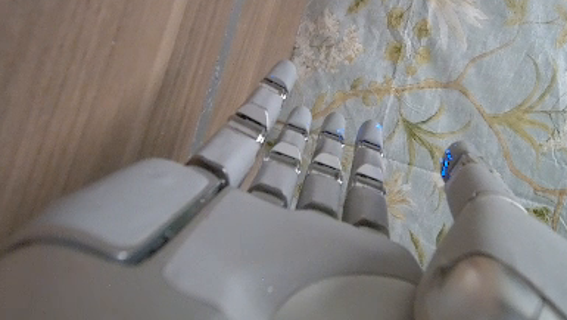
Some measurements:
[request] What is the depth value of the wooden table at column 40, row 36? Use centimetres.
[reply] 12.7
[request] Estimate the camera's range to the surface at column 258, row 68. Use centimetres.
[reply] 37.8
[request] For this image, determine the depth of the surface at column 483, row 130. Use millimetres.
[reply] 457
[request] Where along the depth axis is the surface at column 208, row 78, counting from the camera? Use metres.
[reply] 0.263
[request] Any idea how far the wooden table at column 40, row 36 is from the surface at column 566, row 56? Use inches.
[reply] 23.2
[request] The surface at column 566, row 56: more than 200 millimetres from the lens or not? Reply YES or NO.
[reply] YES.
